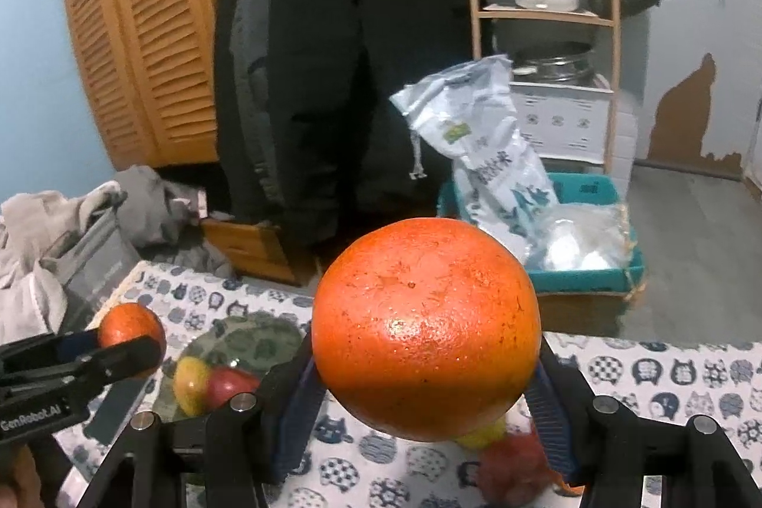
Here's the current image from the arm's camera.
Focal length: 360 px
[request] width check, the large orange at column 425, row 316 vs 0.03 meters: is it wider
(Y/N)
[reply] Y
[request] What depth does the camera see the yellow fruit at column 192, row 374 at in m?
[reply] 0.354 meters
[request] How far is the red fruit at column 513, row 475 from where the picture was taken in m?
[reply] 0.257 meters
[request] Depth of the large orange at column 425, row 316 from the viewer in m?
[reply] 0.082 meters
